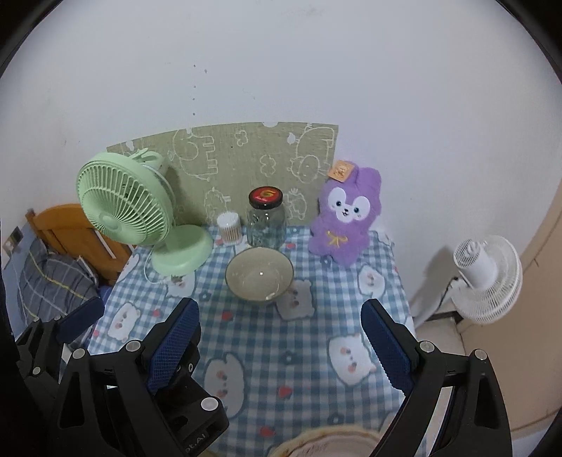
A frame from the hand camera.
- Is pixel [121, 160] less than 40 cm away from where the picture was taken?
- Yes.
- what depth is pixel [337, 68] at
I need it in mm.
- 300 mm.
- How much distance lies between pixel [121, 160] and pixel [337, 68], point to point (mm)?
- 403 mm.
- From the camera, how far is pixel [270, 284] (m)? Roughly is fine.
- 0.42 m.
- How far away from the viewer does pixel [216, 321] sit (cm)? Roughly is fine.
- 39 cm.
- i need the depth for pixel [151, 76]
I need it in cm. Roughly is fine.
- 30 cm.
